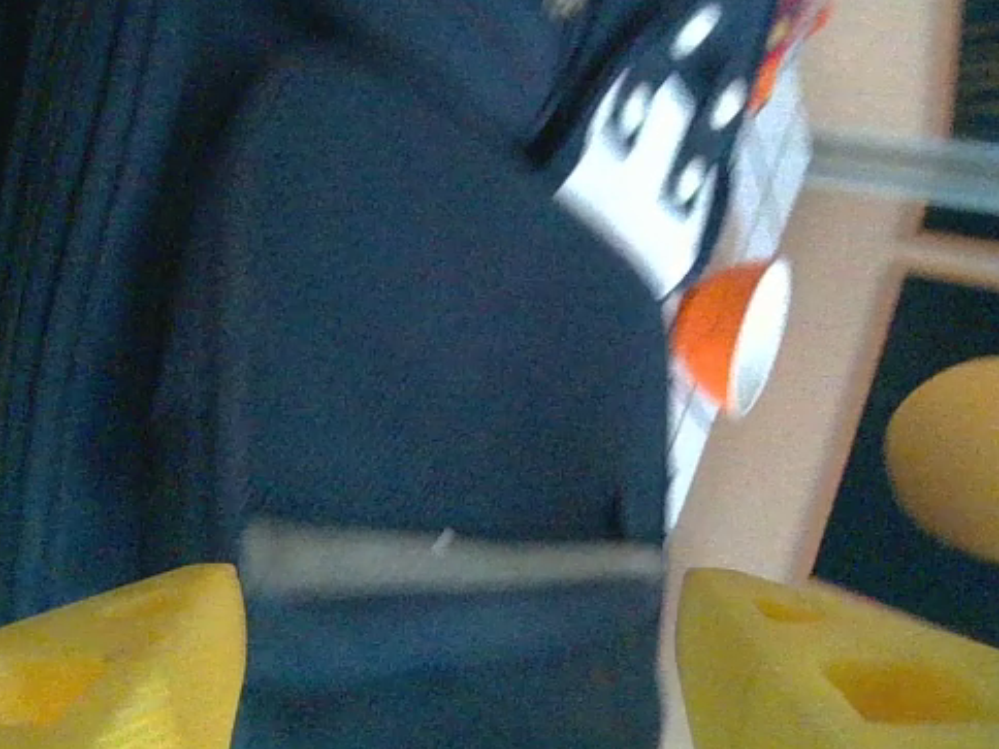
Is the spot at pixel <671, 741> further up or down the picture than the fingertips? down
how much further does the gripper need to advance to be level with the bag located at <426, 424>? 3.3 inches
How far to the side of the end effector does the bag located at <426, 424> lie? left: 0.2 inches
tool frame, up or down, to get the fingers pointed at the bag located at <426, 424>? down
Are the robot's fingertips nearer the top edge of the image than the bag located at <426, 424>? no
